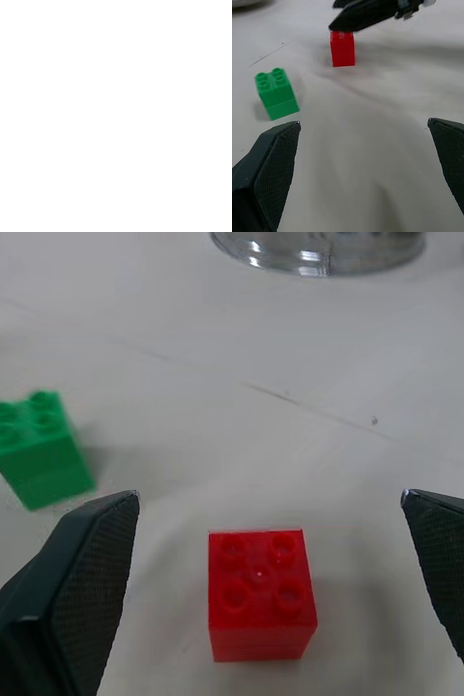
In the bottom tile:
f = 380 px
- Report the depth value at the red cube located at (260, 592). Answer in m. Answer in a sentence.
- Looking through the camera, the red cube located at (260, 592) is about 0.111 meters away.
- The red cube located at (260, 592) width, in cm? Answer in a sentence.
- The width across the red cube located at (260, 592) works out to 3.0 centimeters.
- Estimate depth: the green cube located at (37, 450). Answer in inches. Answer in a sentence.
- The estimated depth of the green cube located at (37, 450) from the camera is 6.0 inches.
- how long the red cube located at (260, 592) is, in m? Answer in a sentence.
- At its longest, the red cube located at (260, 592) measures roughly 0.044 meters.
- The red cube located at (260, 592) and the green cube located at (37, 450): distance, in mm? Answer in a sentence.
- From the red cube located at (260, 592) to the green cube located at (37, 450) it is 106 millimeters.
